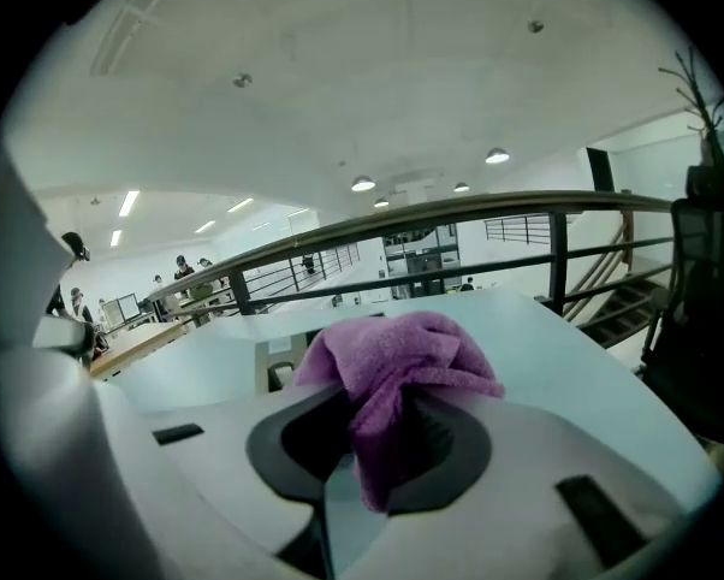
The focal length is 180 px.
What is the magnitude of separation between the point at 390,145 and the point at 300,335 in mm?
4692

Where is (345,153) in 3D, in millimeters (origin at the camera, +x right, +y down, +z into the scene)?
(-406, -3182, 3640)

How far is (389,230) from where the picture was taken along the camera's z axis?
56.9 centimetres

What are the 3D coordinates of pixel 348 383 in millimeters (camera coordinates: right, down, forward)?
(-7, 47, 86)

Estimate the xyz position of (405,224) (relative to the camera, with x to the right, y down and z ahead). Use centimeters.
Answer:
(13.9, -20.9, 54.9)

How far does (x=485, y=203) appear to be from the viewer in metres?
0.47

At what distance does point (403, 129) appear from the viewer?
2.91 m

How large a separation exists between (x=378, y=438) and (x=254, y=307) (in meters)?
0.94

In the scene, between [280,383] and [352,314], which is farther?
[352,314]

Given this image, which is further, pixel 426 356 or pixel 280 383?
pixel 280 383

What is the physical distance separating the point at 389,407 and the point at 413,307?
15.63 inches

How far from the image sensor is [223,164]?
2.11 metres

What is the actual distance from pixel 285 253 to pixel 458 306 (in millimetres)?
627

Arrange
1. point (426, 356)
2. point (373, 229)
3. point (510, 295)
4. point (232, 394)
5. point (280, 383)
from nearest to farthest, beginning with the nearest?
point (426, 356)
point (280, 383)
point (232, 394)
point (510, 295)
point (373, 229)

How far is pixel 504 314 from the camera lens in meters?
0.31

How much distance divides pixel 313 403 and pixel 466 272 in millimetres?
631

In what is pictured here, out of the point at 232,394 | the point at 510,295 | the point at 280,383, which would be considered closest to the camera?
the point at 280,383

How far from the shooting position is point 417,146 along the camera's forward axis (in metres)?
3.41

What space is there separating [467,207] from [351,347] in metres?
0.58

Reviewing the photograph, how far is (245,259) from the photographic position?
72.8cm

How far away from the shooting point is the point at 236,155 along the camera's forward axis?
7.180 feet

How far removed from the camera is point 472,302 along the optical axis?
403mm

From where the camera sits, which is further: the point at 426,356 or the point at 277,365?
the point at 277,365
